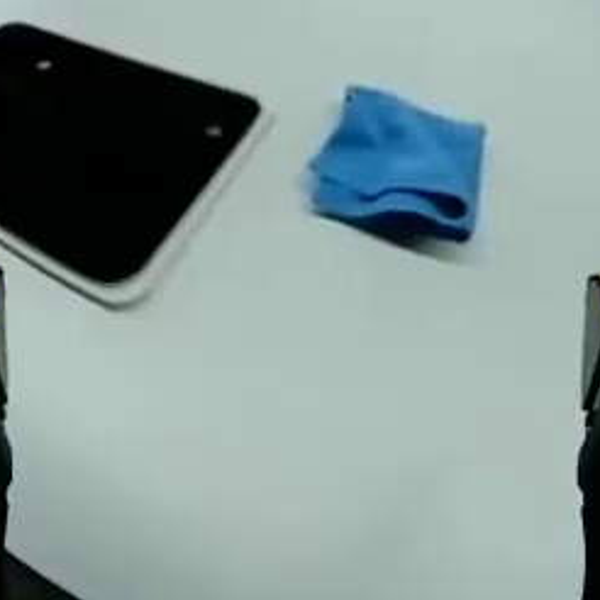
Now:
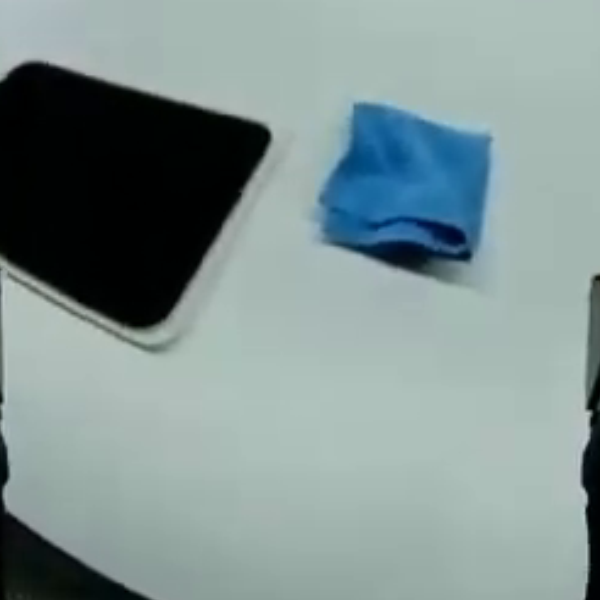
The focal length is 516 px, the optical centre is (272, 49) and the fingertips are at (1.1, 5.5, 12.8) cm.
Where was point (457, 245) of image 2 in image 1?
[455, 217]
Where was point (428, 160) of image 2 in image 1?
[423, 138]
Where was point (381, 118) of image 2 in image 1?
[375, 101]
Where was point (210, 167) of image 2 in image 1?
[196, 132]
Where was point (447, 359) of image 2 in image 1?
[443, 338]
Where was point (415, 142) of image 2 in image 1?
[410, 123]
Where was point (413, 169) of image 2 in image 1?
[408, 144]
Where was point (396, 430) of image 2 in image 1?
[389, 411]
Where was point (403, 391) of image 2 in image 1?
[396, 369]
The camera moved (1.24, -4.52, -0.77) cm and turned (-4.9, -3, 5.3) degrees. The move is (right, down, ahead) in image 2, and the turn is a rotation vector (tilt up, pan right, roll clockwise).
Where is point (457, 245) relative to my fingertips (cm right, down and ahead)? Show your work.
Same point in image 1: (455, 217)
Lens distortion: too large to triangulate
Depth by eye ~ 23.1 cm
Right of the camera ~ 9.1 cm
Down from the camera ~ 9.7 cm
Offset = (right, down, depth) - fingertips = (9.1, 9.7, 23.1) - (1.1, 5.5, 12.8) = (8.0, 4.2, 10.3) cm
Would closing now pinch that exact spot? no
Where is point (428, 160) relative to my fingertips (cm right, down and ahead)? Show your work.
Same point in image 1: (423, 138)
Lens distortion: small
With the camera's turn undone = (423, 138) rotated by (4.9, 3, -5.3) degrees = (457, 79)
Shift in y = 79 - 160 = -81 px
Pixels from centre = 79 - 49 = 30 px
Depth = (focal length * move down - pixels from centre * move ahead) / shift = (516 * (-4.52) - 30 * (-0.77)) / (-81) = (-2332.32 - (-23.1)) / (-81) = -2309.22 / (-81) = 28.5 cm
Right of the camera ~ 9.0 cm
Down from the camera ~ 6.5 cm
Offset = (right, down, depth) - fingertips = (9.0, 6.5, 28.5) - (1.1, 5.5, 12.8) = (7.9, 1.0, 15.7) cm
Would closing now pinch that exact spot? no
